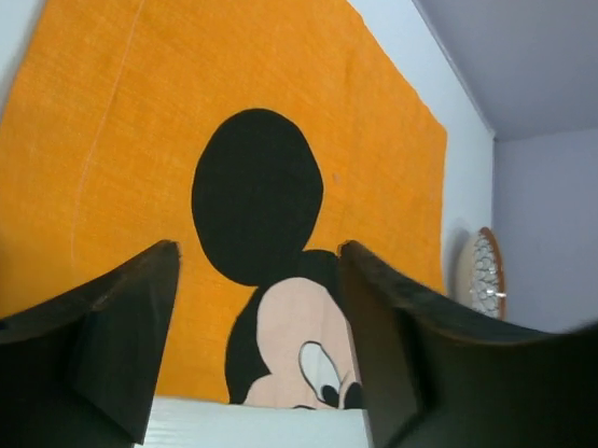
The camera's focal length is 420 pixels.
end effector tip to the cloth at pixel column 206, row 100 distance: 7.0 inches
